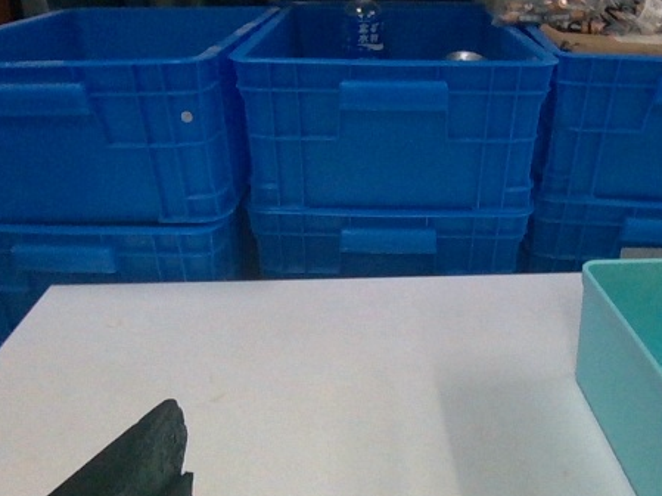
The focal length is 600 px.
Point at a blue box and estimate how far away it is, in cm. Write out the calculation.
Pixel: (320, 242)
Edge pixels: (256, 242), (517, 246)
Span in the image = √((517 - 256)² + (246 - 242)²) = 261 px
Actual span ≈ 29.1 cm
Depth = focal length · actual span / span in the image = 600 · 29.1 / 261 = 66.9 cm
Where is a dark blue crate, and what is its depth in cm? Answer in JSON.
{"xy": [642, 129], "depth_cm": 63.3}
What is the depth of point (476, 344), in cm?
52.2
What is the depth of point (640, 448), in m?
0.366
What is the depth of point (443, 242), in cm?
65.7
